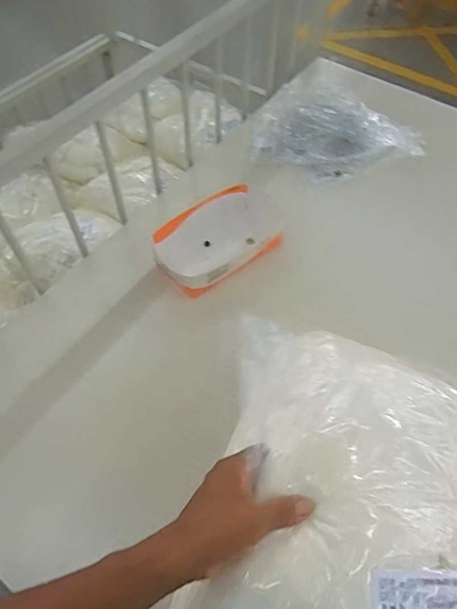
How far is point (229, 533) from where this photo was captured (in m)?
0.361

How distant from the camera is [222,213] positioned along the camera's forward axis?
0.787m

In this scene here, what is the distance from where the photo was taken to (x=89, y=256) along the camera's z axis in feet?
2.529

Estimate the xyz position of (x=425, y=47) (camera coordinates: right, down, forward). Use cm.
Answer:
(90.5, -118.2, 205.4)

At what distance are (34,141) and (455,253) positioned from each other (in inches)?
27.36

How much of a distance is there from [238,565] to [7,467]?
35.9 centimetres

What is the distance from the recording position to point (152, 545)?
353mm

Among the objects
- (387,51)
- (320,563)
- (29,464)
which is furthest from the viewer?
(387,51)

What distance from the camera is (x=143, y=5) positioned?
1323 millimetres

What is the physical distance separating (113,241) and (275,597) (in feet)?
1.955

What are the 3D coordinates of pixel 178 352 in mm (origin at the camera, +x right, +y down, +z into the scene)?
(-78, 74, 693)

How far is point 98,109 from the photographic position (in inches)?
25.62

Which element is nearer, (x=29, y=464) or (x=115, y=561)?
(x=115, y=561)

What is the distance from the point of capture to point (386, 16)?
2.356 meters

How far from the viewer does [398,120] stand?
0.925m

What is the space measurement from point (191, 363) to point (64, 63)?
44.28 inches

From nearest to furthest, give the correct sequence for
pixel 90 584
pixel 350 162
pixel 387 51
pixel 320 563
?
1. pixel 90 584
2. pixel 320 563
3. pixel 350 162
4. pixel 387 51

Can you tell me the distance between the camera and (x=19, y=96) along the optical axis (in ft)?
4.246

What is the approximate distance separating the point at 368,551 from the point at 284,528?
2.88 inches

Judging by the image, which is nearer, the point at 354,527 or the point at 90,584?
the point at 90,584

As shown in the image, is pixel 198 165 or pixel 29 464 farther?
pixel 198 165

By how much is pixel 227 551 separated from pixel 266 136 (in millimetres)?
771

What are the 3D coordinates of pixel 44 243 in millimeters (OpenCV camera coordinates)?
(-441, -145, 1072)
